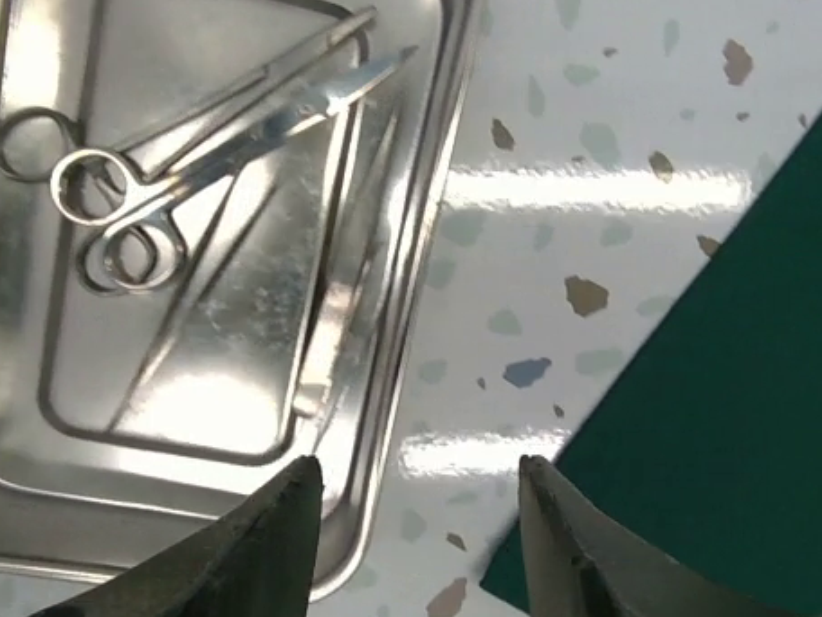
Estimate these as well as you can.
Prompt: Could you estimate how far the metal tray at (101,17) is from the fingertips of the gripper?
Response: Distance is 20.2 cm.

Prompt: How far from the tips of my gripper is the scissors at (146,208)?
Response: It measures 16.4 cm.

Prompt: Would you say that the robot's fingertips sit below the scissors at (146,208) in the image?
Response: Yes.

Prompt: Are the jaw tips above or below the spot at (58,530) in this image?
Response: In the image, the jaw tips are above the spot at (58,530).

